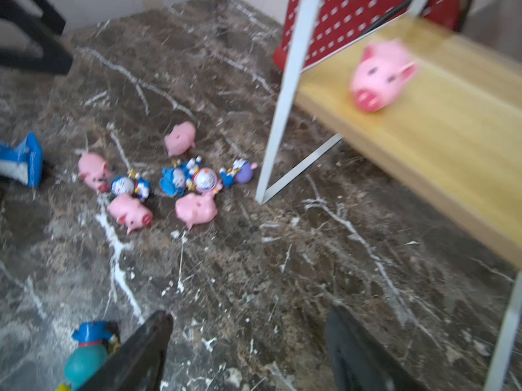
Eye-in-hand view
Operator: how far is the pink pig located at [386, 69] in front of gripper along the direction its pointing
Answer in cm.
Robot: 8.2 cm.
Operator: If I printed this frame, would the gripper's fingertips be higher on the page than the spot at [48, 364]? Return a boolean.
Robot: True.
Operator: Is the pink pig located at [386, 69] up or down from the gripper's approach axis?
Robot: Up.
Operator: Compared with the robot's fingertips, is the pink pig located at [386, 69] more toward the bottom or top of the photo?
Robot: Top.
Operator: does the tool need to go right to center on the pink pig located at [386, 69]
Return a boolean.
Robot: True
